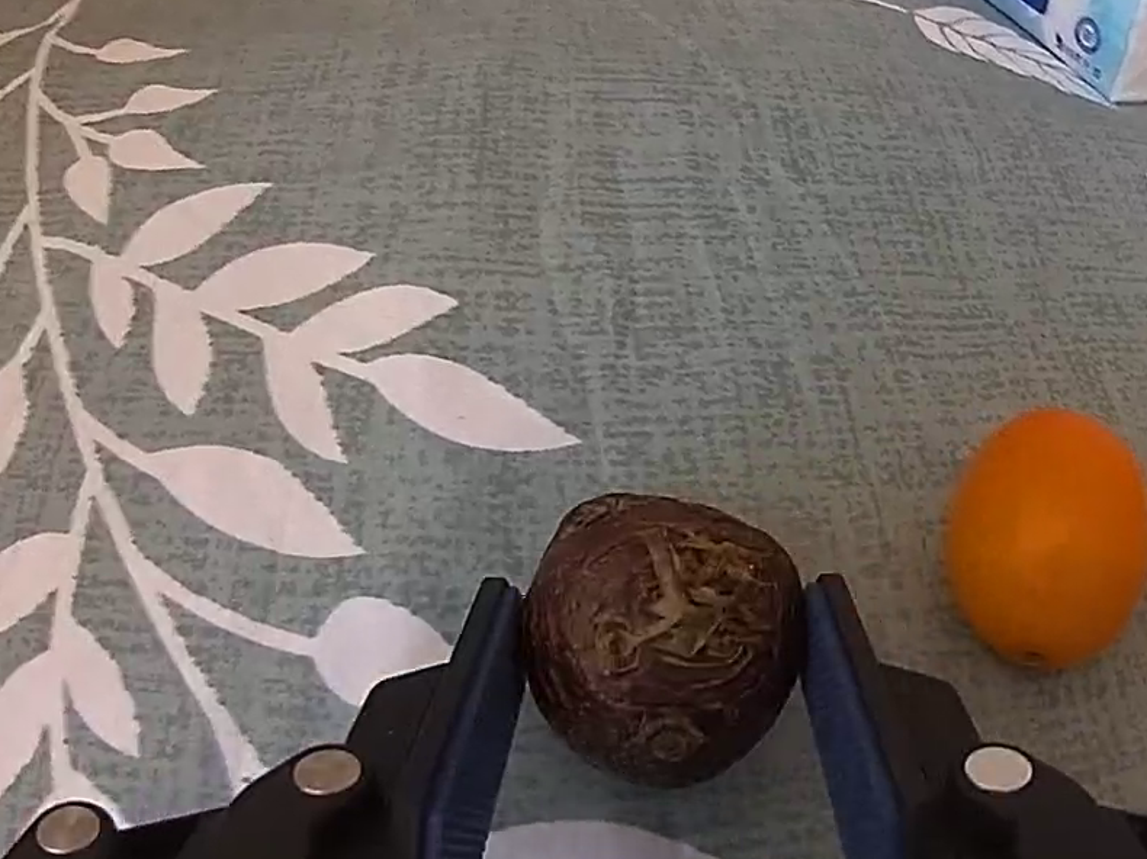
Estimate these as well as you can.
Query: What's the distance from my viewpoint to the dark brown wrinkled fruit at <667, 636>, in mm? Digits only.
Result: 106
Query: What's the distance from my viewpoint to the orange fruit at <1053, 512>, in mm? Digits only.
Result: 128
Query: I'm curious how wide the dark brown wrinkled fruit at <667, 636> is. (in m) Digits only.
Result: 0.037
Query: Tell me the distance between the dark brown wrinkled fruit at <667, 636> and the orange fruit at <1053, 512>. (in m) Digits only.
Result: 0.065
